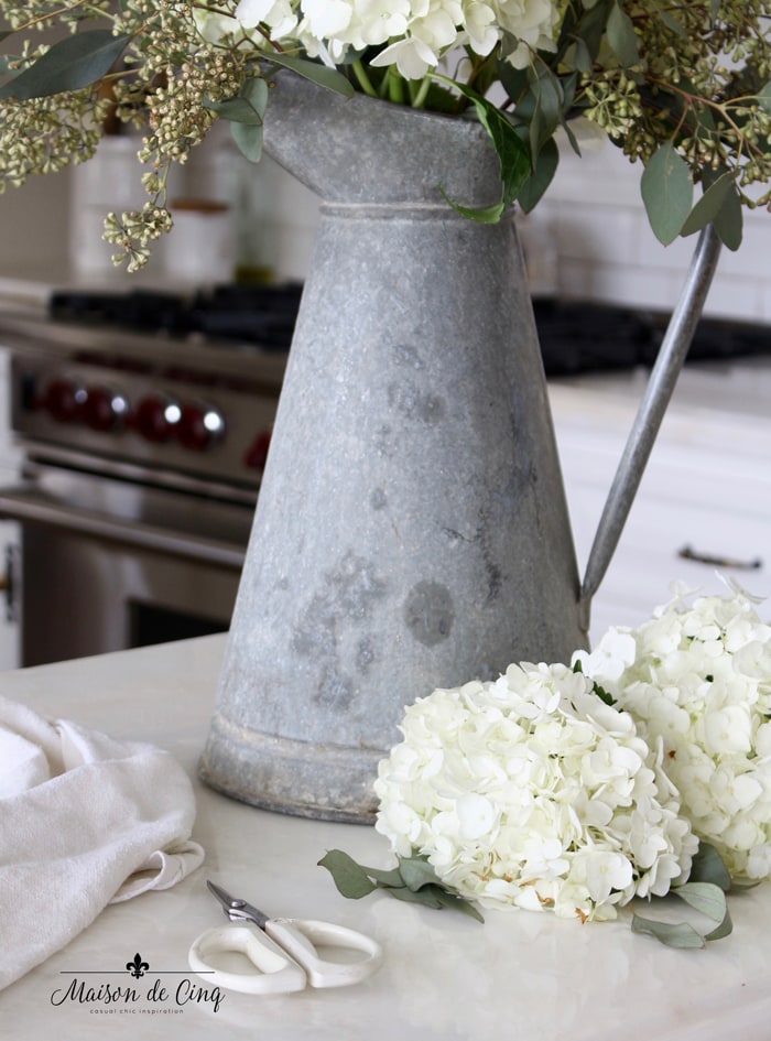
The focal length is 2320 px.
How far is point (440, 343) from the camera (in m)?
1.215
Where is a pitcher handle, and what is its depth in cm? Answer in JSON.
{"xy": [652, 413], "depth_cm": 126.6}
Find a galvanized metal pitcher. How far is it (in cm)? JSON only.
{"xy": [399, 465], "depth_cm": 121.2}
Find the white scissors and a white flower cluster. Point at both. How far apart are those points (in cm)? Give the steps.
White scissors: pixel (280, 952), depth ≈ 104.0 cm
White flower cluster: pixel (534, 795), depth ≈ 107.8 cm
Gap across the image ≈ 13.4 cm
Depth gap = 107.8 - 104.0 = 3.8 cm
Distance = √(gap across the image² + depth gap²) = √(13.4² + 3.8²) = 13.9 cm
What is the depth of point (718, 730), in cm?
113.3
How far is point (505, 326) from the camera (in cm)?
123.8
